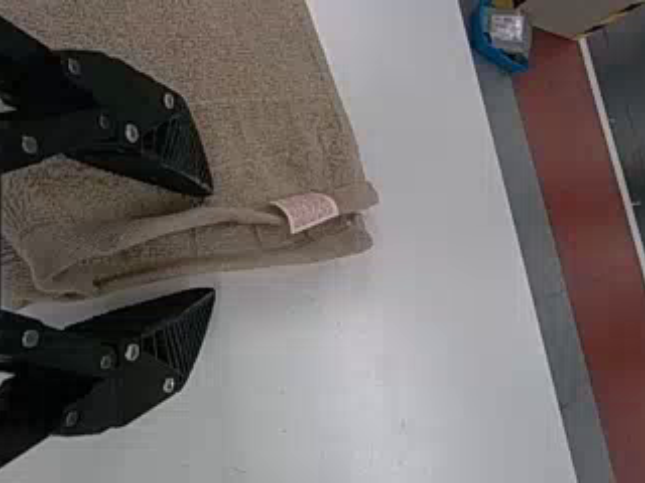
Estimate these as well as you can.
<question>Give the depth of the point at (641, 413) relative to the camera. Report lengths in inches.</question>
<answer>Approximately 76.0 inches.</answer>
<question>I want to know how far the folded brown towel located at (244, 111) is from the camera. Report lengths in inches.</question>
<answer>9.3 inches or so.</answer>
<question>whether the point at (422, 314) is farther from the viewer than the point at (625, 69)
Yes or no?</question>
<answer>no</answer>
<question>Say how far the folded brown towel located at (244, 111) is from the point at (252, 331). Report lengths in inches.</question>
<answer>~4.5 inches</answer>
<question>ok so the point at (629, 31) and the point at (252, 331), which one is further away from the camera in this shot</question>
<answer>The point at (629, 31) is farther.</answer>
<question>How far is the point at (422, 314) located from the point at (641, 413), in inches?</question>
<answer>approx 91.8 inches</answer>
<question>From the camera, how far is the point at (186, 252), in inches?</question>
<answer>I'd estimate 8.2 inches.</answer>
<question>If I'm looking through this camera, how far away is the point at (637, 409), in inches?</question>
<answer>75.4 inches or so.</answer>
